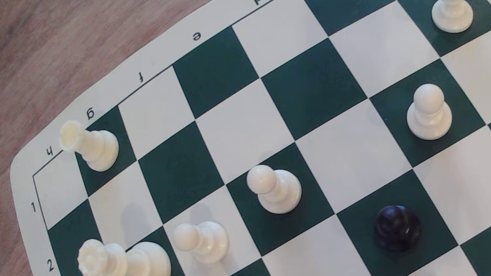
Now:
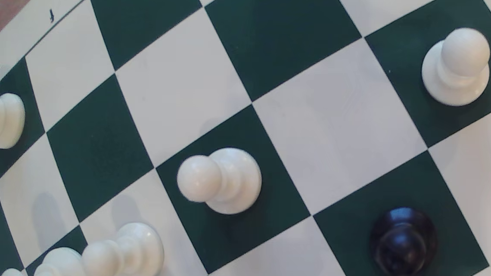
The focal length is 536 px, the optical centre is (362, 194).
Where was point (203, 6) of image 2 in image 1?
[260, 77]
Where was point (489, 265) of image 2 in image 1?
[458, 245]
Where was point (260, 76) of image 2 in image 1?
[300, 124]
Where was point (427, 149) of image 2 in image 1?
[412, 168]
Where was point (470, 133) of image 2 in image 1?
[441, 157]
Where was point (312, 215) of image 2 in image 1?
[335, 213]
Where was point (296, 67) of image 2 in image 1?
[325, 118]
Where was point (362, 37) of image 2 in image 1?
[368, 98]
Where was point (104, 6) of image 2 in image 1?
[184, 73]
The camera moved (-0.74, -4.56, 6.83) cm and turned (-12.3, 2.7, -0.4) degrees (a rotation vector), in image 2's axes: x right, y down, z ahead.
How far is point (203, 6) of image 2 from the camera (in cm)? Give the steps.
Same point in image 1: (260, 77)
Lens distortion: too large to triangulate
Estimated depth ~ 15.3 cm
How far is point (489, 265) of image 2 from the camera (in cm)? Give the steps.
Same point in image 1: (458, 245)
Lens distortion: small
Corrected for the turn = (458, 245) rotated by (12.3, -2.7, 0.4) degrees = (432, 130)
Disparity in y = 130 - 265 = -135 px
Pixels from centre = 130 - 194 = -64 px
Depth = (focal length * move down - pixels from centre * move ahead) / disparity = (536 * (-4.56) - (-64) * 6.83) / (-135) = (-2444.16 - (-437.12)) / (-135) = -2007.04 / (-135) = 14.9 cm
